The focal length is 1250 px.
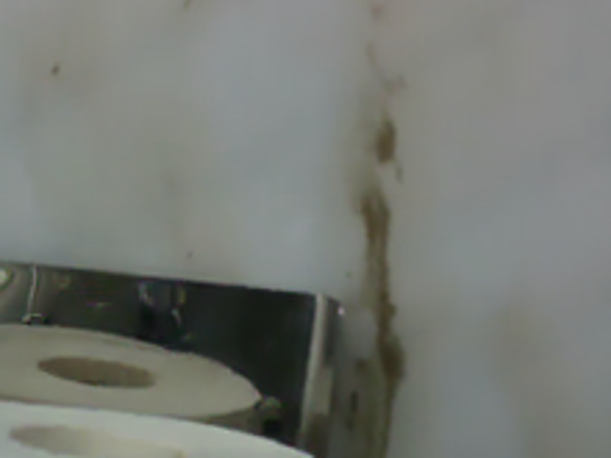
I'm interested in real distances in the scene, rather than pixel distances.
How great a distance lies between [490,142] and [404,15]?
4.0 centimetres

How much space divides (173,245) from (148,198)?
0.047 feet

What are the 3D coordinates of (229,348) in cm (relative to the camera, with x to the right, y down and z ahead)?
(-1.9, 3.0, 31.6)

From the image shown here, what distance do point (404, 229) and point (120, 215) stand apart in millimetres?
74

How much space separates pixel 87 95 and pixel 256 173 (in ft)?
0.16

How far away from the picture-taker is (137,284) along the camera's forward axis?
0.32 metres

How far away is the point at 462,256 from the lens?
1.107 feet

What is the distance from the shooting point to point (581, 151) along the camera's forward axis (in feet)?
1.11

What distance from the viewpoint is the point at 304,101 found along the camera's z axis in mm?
333

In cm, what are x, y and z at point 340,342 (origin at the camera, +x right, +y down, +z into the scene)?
(0.9, 3.0, 33.6)

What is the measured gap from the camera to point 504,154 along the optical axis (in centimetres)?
33.7

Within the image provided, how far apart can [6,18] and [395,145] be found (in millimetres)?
107

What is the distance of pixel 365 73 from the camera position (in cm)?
33.4

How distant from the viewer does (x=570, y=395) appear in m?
0.34

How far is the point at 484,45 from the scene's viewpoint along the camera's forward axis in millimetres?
335

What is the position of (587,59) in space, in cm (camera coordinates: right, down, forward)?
(7.0, -4.2, 33.7)

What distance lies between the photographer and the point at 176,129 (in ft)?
1.09

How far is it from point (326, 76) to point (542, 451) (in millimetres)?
113
